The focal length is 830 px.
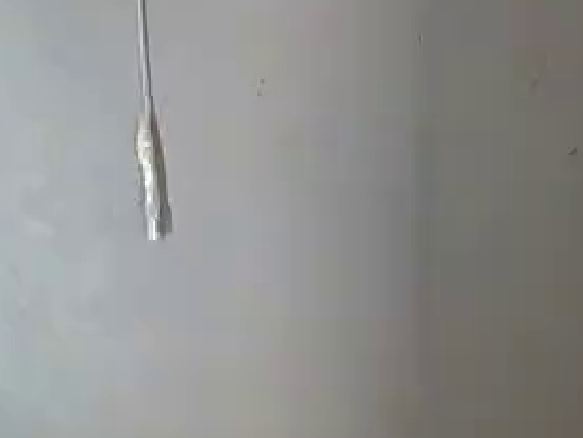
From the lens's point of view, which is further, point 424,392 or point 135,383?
point 135,383

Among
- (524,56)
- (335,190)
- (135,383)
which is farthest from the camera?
(135,383)

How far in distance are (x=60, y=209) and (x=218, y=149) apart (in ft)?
0.430

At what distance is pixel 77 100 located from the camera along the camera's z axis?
24.92 inches

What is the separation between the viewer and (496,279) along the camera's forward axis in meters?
0.574

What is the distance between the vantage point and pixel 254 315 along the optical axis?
628mm

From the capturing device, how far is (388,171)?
58.1 centimetres

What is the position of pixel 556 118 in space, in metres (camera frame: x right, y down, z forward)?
(0.181, -0.070, 0.544)

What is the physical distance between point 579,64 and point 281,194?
0.229 meters

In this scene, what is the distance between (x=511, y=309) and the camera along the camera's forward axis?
1.889 feet

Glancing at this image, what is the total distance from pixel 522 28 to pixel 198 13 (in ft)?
0.741

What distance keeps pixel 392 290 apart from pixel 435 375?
7.1 cm

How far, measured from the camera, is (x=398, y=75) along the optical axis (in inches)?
22.34

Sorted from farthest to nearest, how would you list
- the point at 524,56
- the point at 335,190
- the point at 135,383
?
the point at 135,383
the point at 335,190
the point at 524,56

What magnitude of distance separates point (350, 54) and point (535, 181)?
0.513 ft

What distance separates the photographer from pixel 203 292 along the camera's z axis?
2.083 feet

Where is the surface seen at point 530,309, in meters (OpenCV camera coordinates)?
(0.171, 0.065, 0.572)

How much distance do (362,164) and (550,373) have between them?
0.666 feet

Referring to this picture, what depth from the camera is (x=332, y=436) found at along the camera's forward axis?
2.064 feet

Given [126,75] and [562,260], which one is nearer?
[562,260]

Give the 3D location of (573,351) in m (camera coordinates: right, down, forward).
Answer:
(0.202, 0.096, 0.569)

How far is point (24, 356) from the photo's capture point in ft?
2.242
